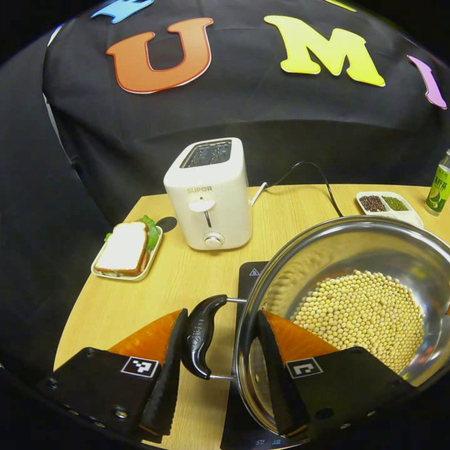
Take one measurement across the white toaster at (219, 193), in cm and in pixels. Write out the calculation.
Real size ≈ 11.0 cm
Edge pixels: (170, 200), (246, 190)
Size in pixels = √((246 − 170)² + (200 − 190)²) = 77 px
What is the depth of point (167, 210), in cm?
47.0
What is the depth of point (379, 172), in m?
0.51
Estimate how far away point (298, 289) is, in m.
0.19
